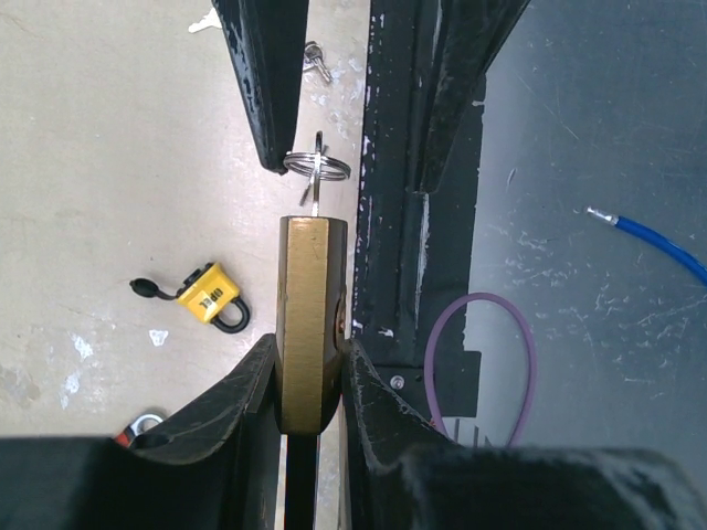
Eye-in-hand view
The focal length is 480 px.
Where along the depth axis is the brass padlock at (309, 310), counting from the camera? (Unit: inches) No need to be exact. Answer in JSON.
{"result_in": 4}

Is point (450, 114) at a shallower depth than point (52, 264)? Answer in JSON.
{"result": true}

Point (694, 141) vs point (286, 266): is the first one farther from the camera? Answer in JSON.
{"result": true}

I want to know how far point (516, 236) is from the camera. (Unit: inches) No need to be exact. Answer in JSON.
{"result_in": 18}

